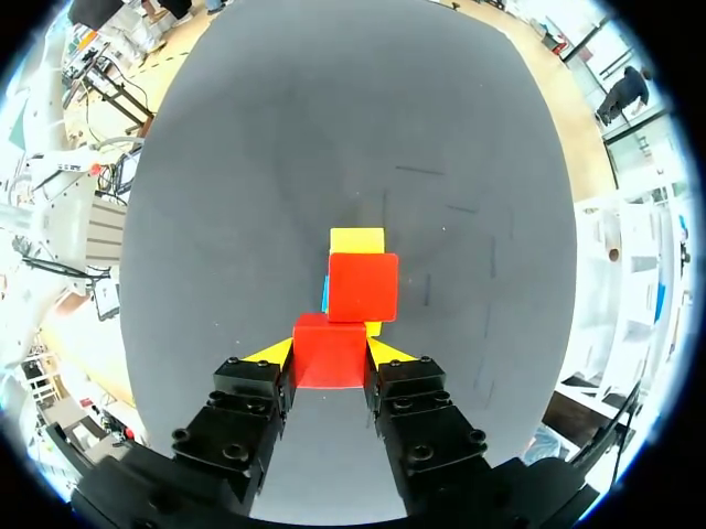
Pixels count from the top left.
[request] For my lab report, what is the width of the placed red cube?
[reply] 30 millimeters, roughly.
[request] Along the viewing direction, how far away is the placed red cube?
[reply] Looks like 97 millimeters.
